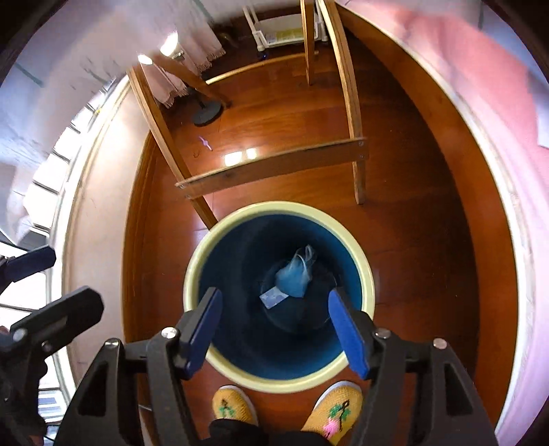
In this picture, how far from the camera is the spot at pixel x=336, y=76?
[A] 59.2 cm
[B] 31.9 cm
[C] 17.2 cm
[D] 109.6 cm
A
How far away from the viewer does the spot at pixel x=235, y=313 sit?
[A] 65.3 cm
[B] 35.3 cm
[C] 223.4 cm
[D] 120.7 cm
B
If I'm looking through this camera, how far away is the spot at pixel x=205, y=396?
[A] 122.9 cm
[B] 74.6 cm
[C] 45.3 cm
C
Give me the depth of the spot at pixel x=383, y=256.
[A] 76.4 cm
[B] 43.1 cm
B
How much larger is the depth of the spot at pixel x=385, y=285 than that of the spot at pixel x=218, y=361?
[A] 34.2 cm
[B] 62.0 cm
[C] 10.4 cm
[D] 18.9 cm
D
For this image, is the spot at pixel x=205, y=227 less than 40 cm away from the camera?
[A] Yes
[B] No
B
